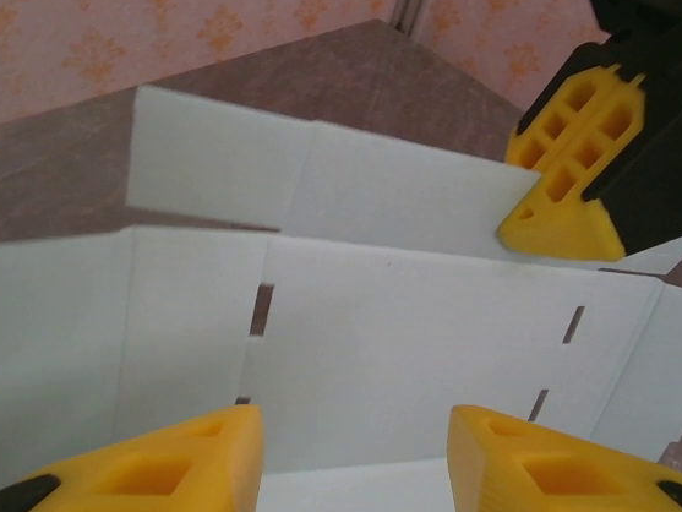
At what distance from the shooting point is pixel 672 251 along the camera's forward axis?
203 mm

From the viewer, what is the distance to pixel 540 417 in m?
0.235

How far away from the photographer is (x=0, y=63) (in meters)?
0.394

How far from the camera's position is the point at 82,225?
0.370 m

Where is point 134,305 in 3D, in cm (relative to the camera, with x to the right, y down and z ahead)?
(-5.8, 1.4, 13.6)

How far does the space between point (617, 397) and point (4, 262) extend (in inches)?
10.44

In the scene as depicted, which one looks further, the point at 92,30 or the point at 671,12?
the point at 92,30

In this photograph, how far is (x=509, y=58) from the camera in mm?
691

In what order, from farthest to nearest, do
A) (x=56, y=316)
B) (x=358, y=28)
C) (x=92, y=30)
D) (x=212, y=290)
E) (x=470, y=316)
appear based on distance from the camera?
(x=358, y=28), (x=92, y=30), (x=470, y=316), (x=212, y=290), (x=56, y=316)

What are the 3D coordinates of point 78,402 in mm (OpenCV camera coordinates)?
(-73, 41, 135)

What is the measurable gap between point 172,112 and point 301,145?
0.113 ft

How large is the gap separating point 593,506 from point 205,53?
0.576m

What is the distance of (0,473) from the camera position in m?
0.128

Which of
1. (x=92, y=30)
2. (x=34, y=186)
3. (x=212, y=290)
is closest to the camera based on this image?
(x=212, y=290)

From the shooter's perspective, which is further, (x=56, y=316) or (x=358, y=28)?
(x=358, y=28)

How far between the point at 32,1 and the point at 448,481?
1.496ft

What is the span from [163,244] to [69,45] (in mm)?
392

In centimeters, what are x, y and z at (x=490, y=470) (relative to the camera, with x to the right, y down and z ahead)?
(2.1, 3.1, 6.8)

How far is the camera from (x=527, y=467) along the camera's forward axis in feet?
0.229

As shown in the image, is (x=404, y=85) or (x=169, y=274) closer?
(x=169, y=274)

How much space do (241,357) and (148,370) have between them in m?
0.030

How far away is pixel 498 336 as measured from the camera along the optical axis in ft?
0.662

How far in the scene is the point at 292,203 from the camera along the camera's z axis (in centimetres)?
14.4
